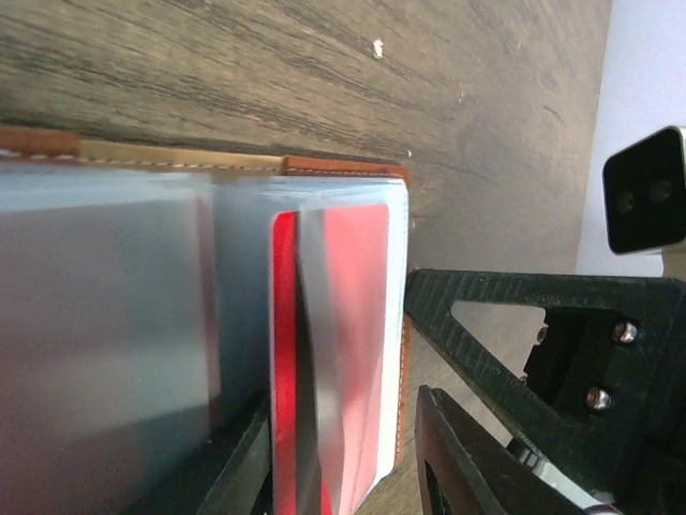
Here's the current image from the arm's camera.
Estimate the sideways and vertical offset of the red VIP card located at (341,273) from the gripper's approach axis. left 2 millimetres, up 28 millimetres
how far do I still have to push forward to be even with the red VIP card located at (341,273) roughly 15 millimetres
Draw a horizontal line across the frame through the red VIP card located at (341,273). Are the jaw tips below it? yes
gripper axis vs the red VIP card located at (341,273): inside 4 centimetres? yes
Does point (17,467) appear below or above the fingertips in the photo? below
